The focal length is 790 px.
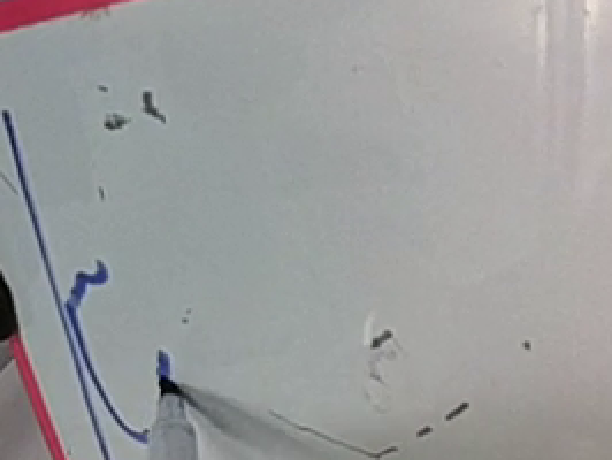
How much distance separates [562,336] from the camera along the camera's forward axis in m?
0.085

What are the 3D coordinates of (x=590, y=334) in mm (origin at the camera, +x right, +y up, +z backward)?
(31, -11, -83)

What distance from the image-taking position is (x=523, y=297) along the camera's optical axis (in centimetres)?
8.7

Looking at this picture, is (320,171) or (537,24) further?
(320,171)

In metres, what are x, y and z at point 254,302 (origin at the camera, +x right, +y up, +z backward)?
(-0.008, -0.011, -0.118)

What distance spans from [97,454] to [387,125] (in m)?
0.125

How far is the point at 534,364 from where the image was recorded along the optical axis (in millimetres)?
89

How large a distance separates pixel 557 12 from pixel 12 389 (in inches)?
22.21

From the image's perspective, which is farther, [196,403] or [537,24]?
[196,403]

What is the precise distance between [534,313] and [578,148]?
0.020m

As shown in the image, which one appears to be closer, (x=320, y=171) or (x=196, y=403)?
(x=320, y=171)

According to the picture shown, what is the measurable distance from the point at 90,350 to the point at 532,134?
0.111 meters

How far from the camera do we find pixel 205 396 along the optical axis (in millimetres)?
138

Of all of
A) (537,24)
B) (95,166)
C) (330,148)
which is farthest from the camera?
(95,166)

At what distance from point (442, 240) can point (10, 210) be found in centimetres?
10.4

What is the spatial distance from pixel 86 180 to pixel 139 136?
21mm

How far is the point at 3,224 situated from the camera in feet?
0.535

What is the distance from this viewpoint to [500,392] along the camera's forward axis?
0.308 feet

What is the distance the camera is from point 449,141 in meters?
0.085

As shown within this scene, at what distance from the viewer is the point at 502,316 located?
8.9 cm

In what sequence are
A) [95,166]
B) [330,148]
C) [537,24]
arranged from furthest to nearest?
[95,166], [330,148], [537,24]

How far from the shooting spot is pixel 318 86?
93mm

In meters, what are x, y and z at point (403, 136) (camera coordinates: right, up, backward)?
(0.011, 0.010, -0.088)
